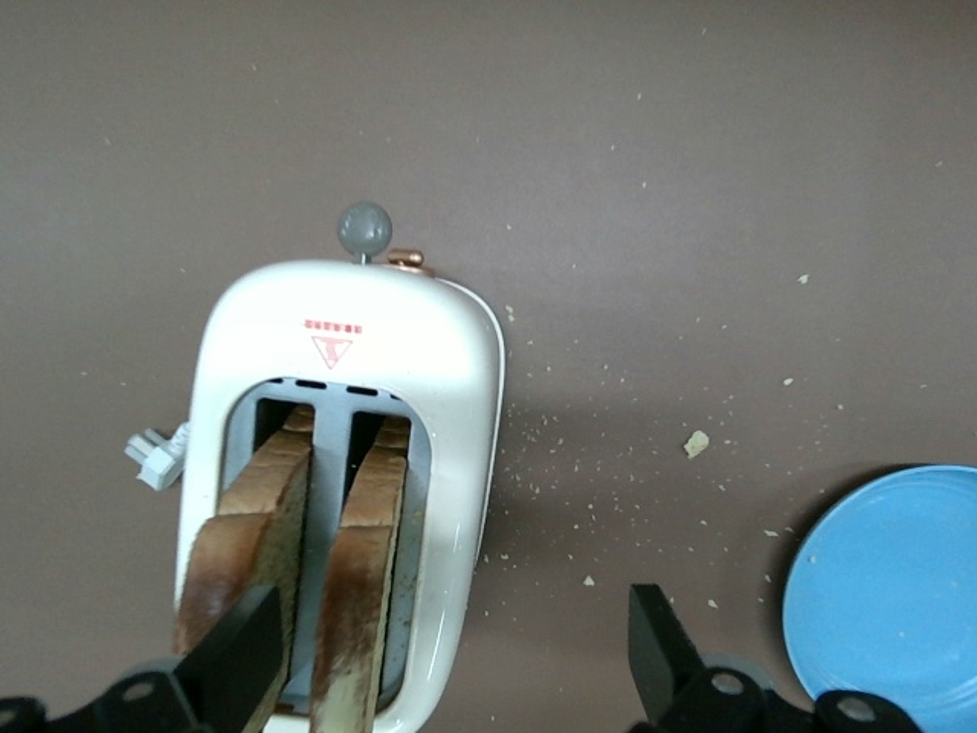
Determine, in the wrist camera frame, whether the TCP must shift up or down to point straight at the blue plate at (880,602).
down

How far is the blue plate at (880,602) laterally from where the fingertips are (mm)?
279 millimetres right

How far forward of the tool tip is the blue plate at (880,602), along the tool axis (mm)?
around 234 millimetres

